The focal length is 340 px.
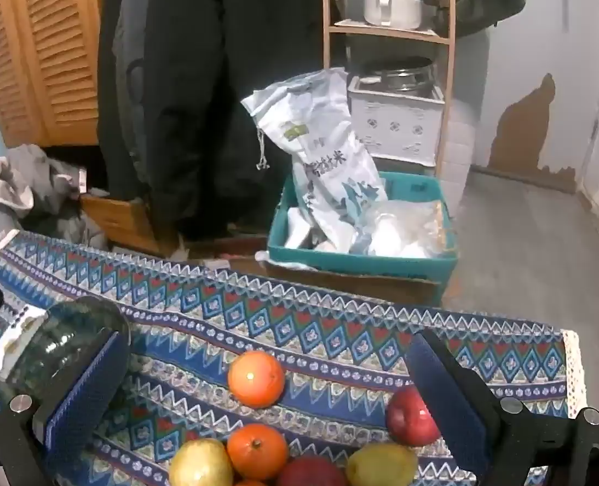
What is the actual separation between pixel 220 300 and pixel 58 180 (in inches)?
31.78

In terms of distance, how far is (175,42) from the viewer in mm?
522

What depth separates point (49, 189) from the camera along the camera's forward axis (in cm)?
81.9

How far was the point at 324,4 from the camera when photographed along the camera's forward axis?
0.617 meters

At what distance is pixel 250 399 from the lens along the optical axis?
0.344 meters

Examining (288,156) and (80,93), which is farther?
(80,93)

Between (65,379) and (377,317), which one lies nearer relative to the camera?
(65,379)

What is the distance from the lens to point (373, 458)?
0.912ft

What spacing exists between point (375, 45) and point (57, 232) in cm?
116.3

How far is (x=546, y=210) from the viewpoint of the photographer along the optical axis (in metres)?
1.286

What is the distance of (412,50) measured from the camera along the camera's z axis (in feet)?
2.790

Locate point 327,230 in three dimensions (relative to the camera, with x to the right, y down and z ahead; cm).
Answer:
(5.3, -2.4, 64.4)

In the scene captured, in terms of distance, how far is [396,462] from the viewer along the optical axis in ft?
0.887

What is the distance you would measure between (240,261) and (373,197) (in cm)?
37.3

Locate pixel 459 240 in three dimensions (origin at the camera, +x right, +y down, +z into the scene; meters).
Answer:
(0.597, -0.009, 1.163)

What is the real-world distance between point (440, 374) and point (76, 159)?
130.4 cm

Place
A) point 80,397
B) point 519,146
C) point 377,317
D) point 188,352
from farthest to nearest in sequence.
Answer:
point 519,146, point 377,317, point 188,352, point 80,397

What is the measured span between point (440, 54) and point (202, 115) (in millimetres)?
716

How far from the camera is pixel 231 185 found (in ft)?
2.496

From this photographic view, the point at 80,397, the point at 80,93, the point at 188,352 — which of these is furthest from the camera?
the point at 80,93

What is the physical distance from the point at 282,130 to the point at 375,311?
1.136ft

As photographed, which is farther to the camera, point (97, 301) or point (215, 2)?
point (215, 2)

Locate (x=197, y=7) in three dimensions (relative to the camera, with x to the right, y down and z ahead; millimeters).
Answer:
(-183, -449, 506)
